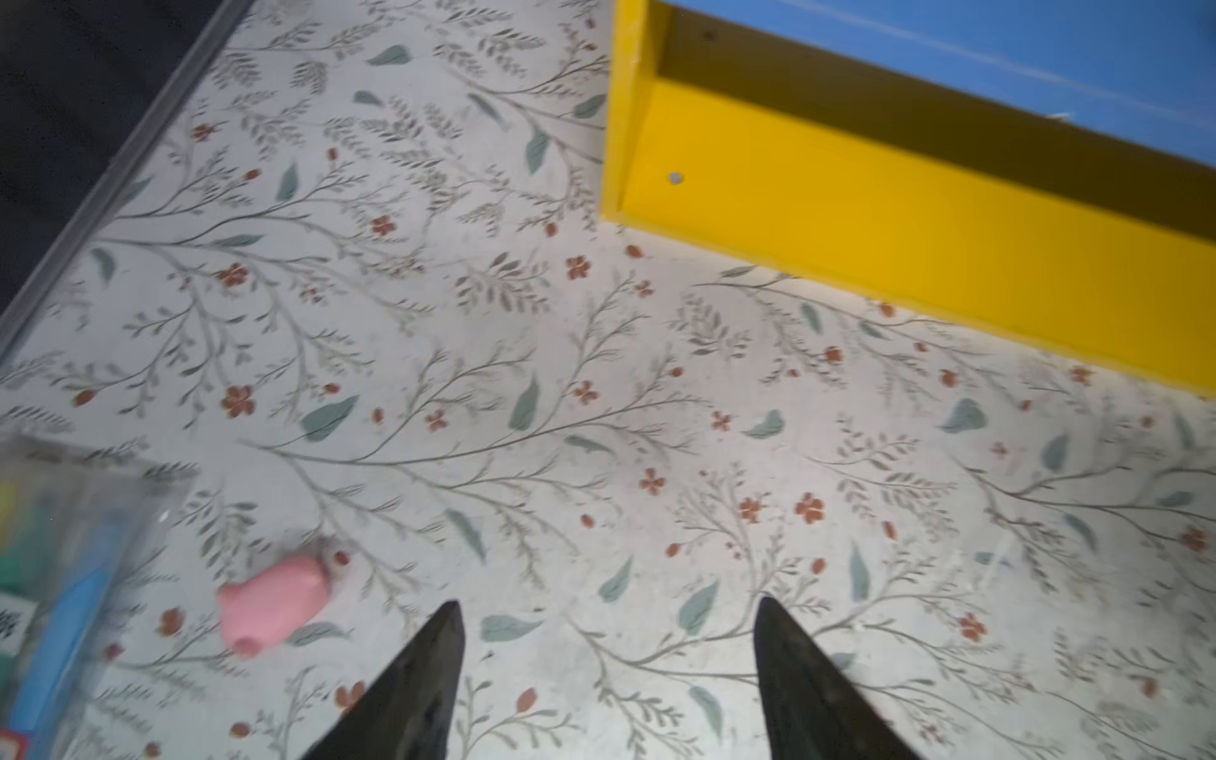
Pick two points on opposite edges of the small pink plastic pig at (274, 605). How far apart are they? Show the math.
Actual size ~ 3.1 cm
Edges: (260, 573), (289, 637)
Size in pixels = sqrt((289 - 260)**2 + (637 - 573)**2) = 70 px
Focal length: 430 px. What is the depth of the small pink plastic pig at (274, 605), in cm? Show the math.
Depth = focal length * actual size / size in pixels = 430 * 3.1 / 70 = 19.0 cm
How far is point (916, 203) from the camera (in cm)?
29.9
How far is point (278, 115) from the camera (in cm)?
29.2
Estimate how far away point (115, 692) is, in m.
0.20
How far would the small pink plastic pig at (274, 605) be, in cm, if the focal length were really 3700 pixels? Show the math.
Depth = focal length * actual size / size in pixels = 3700 * 3.1 / 70 = 163.9 cm
